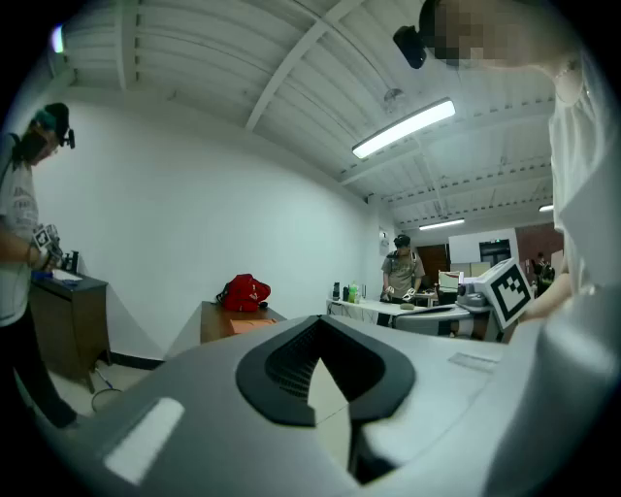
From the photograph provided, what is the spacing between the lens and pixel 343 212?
2.416 meters

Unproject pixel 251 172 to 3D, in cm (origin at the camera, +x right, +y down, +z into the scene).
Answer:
(-66.0, -82.4, 142.7)

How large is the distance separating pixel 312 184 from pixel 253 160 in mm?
870

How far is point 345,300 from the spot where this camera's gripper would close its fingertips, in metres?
1.943

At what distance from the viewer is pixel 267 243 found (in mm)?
1500

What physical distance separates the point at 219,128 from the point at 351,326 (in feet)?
6.691

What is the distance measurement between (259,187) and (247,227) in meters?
0.469

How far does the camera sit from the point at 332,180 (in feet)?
7.558

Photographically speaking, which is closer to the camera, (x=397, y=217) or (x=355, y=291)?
(x=355, y=291)

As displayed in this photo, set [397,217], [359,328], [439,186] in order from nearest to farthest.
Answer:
[359,328] < [439,186] < [397,217]

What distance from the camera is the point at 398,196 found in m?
2.899

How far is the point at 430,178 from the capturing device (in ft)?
6.898

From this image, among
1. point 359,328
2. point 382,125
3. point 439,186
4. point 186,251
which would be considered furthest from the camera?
point 439,186

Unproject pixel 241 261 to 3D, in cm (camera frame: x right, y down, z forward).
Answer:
(-68.0, 13.2, 131.3)

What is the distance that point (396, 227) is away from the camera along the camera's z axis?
13.872 ft

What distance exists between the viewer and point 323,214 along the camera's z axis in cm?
208.3

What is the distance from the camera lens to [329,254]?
208.2cm

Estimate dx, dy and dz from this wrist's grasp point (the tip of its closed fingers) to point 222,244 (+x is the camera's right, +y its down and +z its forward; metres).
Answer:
(-0.826, -0.087, 1.105)

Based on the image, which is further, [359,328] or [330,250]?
[330,250]

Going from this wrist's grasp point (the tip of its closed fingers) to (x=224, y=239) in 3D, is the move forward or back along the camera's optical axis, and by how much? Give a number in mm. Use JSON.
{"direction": "forward", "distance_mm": 1119}

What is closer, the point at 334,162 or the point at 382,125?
the point at 382,125

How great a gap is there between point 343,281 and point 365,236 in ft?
3.594

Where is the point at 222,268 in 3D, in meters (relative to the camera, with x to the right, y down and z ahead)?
(-0.812, 0.187, 1.200)

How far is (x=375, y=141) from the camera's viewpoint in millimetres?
1255

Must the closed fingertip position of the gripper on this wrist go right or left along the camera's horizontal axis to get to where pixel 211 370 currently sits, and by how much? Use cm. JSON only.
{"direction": "left", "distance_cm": 5.1}

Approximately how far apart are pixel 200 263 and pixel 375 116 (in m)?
2.375

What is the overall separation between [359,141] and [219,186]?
181.2 centimetres
